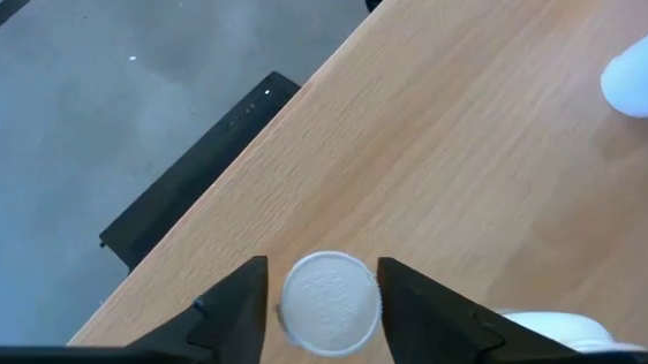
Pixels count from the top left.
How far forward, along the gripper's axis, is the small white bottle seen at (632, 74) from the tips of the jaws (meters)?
0.078m.
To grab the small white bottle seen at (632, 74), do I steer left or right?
Right.
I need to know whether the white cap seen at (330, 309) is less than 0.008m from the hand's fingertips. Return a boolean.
False
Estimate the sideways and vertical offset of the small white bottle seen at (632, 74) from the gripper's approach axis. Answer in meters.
Right by 0.138m / up by 0.056m.
